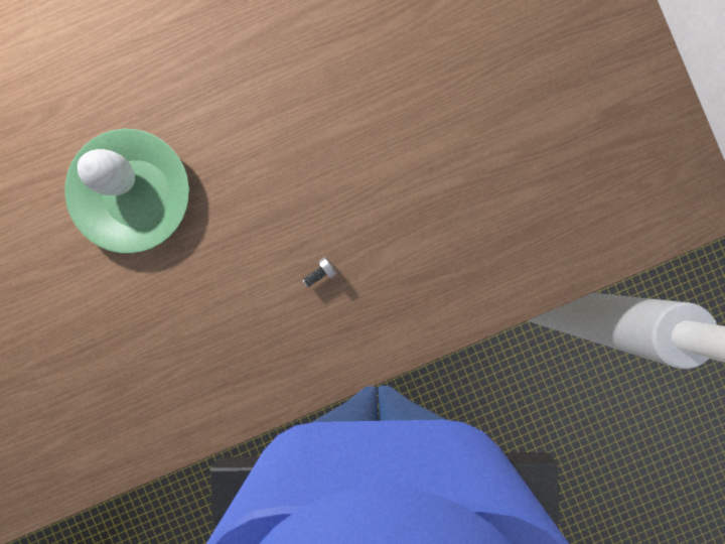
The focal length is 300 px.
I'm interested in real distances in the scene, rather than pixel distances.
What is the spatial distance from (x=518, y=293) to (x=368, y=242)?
224mm

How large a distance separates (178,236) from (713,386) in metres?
2.160

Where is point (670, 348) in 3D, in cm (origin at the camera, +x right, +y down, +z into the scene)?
(41.5, 10.3, 40.4)

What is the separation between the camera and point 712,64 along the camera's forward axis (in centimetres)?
39.4

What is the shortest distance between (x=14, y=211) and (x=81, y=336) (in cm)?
20.1

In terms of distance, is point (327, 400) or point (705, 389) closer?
point (327, 400)

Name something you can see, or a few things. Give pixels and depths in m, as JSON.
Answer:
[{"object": "ball", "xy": [106, 172], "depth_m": 0.366}, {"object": "plate", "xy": [138, 207], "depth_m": 0.419}, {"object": "bolt", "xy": [320, 272], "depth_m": 0.402}]

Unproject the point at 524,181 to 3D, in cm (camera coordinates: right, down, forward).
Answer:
(22.8, -12.7, 42.2)

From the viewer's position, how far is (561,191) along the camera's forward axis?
1.386ft

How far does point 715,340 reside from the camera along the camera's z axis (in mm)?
353

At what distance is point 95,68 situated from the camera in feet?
1.384

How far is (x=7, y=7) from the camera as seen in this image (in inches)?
16.59

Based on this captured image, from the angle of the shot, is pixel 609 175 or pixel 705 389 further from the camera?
pixel 705 389

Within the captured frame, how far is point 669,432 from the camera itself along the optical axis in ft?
4.485

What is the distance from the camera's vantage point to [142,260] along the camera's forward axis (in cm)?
42.4

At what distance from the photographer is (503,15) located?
42.0 cm

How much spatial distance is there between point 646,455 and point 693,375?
42.3 centimetres
